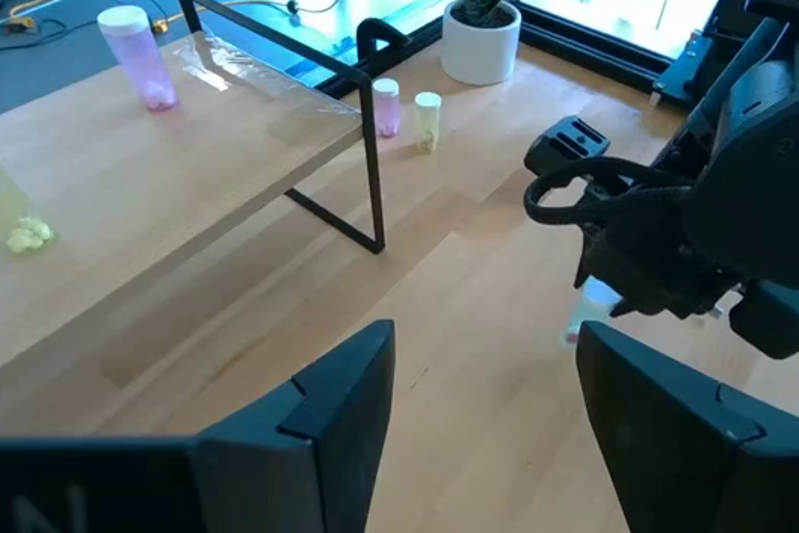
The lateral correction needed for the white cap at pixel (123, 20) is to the left.
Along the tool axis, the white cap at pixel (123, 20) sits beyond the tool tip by 24 centimeters.
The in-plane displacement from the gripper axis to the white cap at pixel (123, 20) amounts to 21 centimeters to the left and 10 centimeters up.
